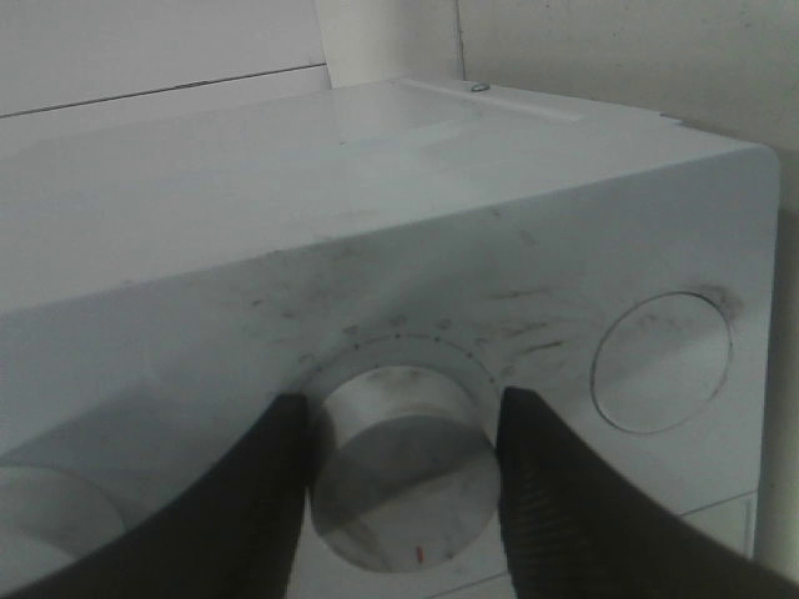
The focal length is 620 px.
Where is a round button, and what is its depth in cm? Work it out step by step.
Position in the image: (662, 361)
Edge pixels: (605, 418), (716, 308)
Apparent size = √((716 - 605)² + (418 - 308)²) = 156 px
Real size ≈ 3.5 cm
Distance from the camera = focal length · real size / apparent size = 620 · 3.5 / 156 = 13.9 cm
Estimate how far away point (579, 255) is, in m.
0.127
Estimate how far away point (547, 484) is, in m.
0.087
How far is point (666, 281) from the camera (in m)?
0.134
